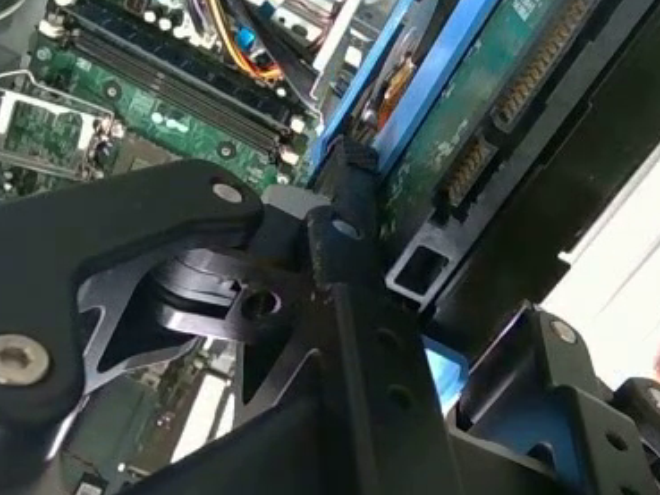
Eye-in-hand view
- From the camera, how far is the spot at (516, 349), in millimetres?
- It's roughly 118 mm from the lens.
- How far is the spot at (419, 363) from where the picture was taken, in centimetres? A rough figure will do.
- Roughly 9 cm from the viewpoint.
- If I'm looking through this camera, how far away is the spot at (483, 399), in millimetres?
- 121 mm or so.
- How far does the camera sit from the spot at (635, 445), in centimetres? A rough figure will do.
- About 9 cm.
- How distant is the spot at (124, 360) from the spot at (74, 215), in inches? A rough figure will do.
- 1 in
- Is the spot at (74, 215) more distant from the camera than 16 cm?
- No
